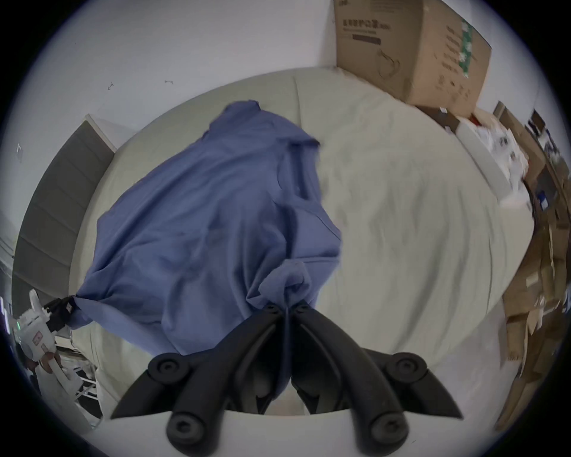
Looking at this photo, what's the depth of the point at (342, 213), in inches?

8.7 in

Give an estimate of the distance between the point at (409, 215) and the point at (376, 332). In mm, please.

167 mm

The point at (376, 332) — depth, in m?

0.148 m

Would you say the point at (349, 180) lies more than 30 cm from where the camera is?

no

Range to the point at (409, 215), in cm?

20.4 cm

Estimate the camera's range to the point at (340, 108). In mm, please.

351 mm

